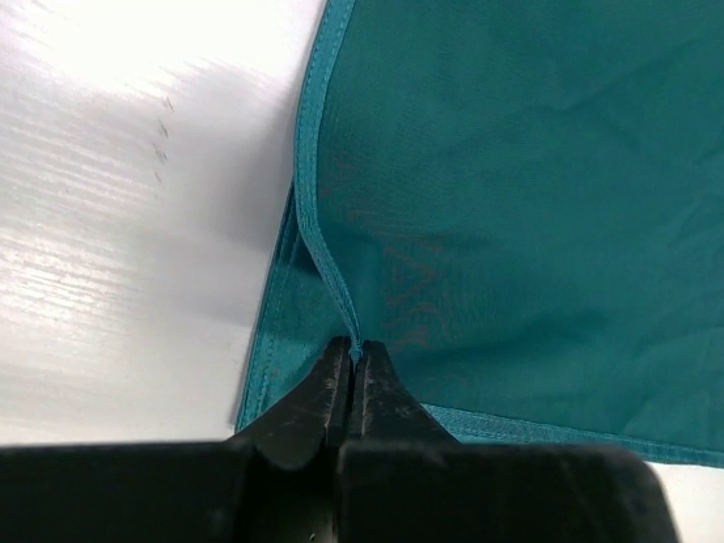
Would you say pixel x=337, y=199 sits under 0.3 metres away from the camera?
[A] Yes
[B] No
A
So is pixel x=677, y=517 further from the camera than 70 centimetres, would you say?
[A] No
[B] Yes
A
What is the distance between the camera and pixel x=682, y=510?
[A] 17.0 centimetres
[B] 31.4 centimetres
B
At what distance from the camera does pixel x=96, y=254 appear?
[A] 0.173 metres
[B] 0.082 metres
A
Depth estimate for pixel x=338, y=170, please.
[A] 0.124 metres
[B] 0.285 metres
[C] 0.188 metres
C
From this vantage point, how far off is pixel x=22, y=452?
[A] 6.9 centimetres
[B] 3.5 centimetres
B
